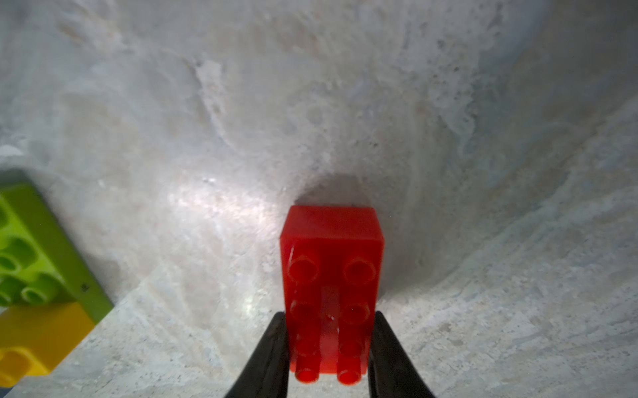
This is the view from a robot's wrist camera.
A gripper closing on the red brick needs an opening of about 3.1 cm.
Taking its longest dimension, the red brick measures about 6.4 cm.
